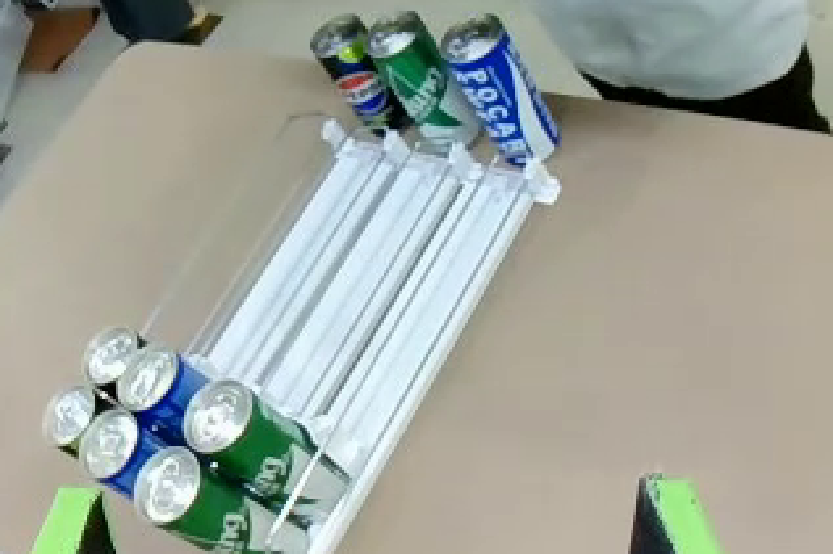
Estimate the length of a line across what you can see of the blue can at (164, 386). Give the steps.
Real size ≈ 5.0 cm
Edge pixels: (142, 420), (183, 359)
Apparent size = sqrt((183 - 142)^2 + (420 - 359)^2) = 73 px
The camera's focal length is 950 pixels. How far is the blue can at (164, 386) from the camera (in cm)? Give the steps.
Distance = focal length * real size / apparent size = 950 * 5.0 / 73 = 65.1 cm
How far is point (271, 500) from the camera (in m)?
0.605
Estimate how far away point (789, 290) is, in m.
0.603
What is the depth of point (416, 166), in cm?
82.6
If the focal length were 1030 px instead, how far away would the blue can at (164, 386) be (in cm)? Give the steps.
Distance = focal length * real size / apparent size = 1030 * 5.0 / 73 = 70.5 cm
